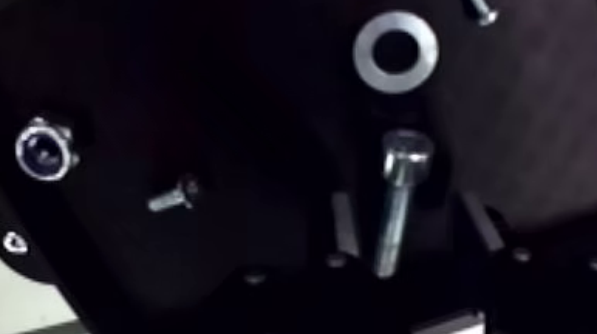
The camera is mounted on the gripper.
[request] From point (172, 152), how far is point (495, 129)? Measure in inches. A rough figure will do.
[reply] Around 4 in.
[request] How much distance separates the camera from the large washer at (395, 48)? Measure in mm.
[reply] 161 mm, roughly.
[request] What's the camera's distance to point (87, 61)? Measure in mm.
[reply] 159 mm from the camera.
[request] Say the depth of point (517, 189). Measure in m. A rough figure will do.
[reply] I'd say 0.19 m.
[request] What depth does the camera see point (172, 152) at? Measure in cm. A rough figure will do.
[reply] Somewhere near 17 cm.
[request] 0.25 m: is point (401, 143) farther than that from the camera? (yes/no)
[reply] no
